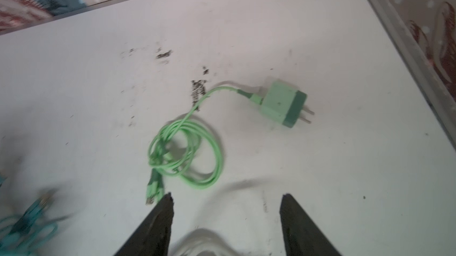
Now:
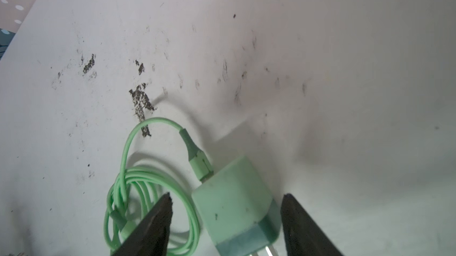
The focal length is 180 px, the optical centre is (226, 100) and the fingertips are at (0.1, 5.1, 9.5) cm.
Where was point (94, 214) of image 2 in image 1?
[122, 154]
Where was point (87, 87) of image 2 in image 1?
[156, 66]
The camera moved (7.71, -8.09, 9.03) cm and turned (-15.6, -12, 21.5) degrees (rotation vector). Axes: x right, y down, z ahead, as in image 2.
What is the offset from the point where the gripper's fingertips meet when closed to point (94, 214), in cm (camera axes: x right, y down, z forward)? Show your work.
In image 1: (122, 154)
Lens distortion: small
With the camera's turn undone = (122, 154) rotated by (15.6, 12, -21.5) degrees = (186, 125)
Disparity in x = 186 - 94 = 92 px
Pixels from centre = 186 - 226 = -40 px
Depth = (focal length * move right - pixels from centre * move ahead) / disparity = (180 * 7.71 - (-40) * 9.03) / 92 = (1387.8 - (-361.2)) / 92 = 1749 / 92 = 19.0 cm
Right of the camera ≈ -14.0 cm
Down from the camera ≈ 11.3 cm
From the fingertips = (right, down, depth) - fingertips = (-14.0, 11.3, 19.0) - (0.1, 5.1, 9.5) = (-14.1, 6.2, 9.5) cm
Between the fingers? no
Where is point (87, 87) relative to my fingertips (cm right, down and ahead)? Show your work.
In image 1: (156, 66)
Lens distortion: small
With the camera's turn undone = (156, 66) rotated by (15.6, 12, -21.5) degrees = (176, 39)
Disparity in x = 176 - 87 = 89 px
Pixels from centre = 176 - 226 = -50 px
Depth = (focal length * move right - pixels from centre * move ahead) / disparity = (180 * 7.71 - (-50) * 9.03) / 89 = (1387.8 - (-451.5)) / 89 = 1839.3 / 89 = 20.7 cm
Right of the camera = (x - centre x) * depth / focal length = (87 - 226) * 20.7 / 180 = -16.0 cm
Down from the camera = (y - centre y) * depth / focal length = (87 - 100) * 20.7 / 180 = -1.5 cm
From the fingertips = (right, down, depth) - fingertips = (-16.0, -1.5, 20.7) - (0.1, 5.1, 9.5) = (-16.1, -6.6, 11.2) cm
Between the fingers? no
